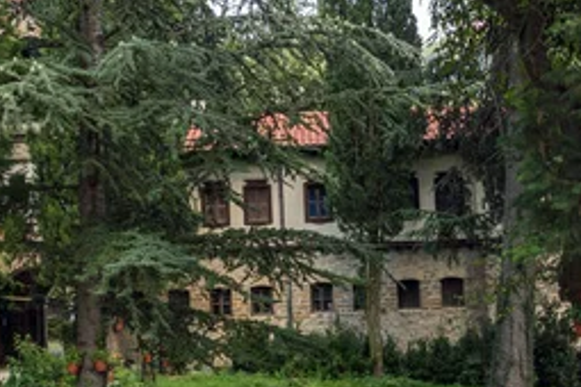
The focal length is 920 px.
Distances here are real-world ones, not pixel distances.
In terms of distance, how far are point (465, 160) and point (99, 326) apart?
10.3 meters

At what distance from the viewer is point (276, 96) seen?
11.3 m

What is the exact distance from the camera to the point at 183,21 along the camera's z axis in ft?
38.8

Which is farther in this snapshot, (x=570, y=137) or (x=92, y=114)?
(x=92, y=114)

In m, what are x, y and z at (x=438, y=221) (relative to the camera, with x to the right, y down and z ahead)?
(3.38, 0.66, 20.89)

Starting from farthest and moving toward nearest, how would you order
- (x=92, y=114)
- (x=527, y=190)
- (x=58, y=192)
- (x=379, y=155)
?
1. (x=379, y=155)
2. (x=58, y=192)
3. (x=92, y=114)
4. (x=527, y=190)

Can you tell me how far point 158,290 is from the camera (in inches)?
402

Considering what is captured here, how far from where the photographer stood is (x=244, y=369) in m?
22.4

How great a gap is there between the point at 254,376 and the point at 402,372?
145 inches

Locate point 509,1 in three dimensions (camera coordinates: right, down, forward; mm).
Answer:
(2472, -2173, 10411)

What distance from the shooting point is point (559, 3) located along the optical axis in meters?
9.26

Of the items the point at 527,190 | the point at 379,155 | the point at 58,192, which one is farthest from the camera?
the point at 379,155

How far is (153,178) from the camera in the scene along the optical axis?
1157 cm

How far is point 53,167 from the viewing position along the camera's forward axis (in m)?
13.8

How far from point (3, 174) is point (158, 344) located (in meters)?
3.38

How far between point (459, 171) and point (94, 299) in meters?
10.9

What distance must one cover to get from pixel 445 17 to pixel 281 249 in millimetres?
5217

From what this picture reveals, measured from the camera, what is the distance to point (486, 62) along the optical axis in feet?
52.5

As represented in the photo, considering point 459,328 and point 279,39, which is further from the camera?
point 459,328

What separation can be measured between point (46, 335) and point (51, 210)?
13.2 m

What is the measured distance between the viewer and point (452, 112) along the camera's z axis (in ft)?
61.4

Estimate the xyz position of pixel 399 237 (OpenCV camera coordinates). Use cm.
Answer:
(284, 116, 2372)

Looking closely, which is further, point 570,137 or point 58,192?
point 58,192
